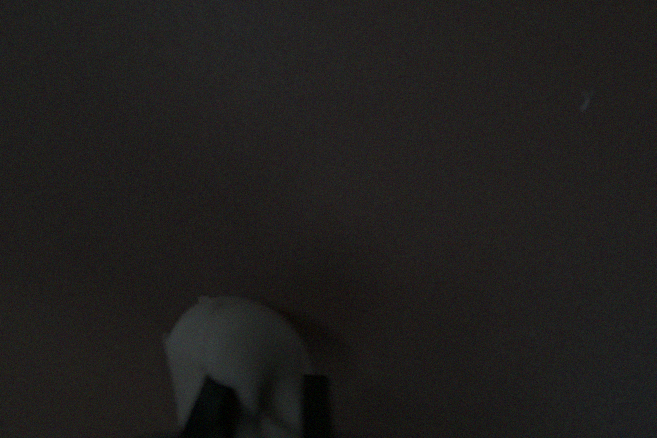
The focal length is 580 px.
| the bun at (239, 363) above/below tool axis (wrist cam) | Up by 0.024 m |
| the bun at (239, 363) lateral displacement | Left by 0.005 m |
